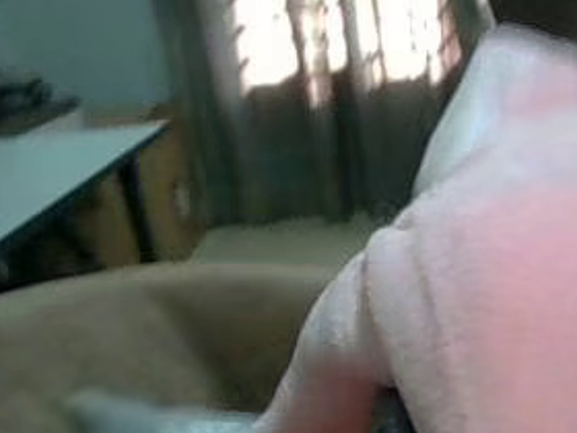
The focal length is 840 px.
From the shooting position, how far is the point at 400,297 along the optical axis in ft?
0.26

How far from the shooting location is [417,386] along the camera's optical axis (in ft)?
0.23

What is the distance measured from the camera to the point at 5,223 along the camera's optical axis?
97.0cm

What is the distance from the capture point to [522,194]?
89 mm

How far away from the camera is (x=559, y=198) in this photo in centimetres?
8.9

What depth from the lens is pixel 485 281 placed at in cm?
7.6

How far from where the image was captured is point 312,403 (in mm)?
110

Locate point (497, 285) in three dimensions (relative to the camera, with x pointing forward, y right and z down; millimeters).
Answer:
(75, 19, 6)

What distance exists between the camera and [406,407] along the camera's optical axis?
0.234ft

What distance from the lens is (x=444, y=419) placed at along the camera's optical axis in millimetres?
67
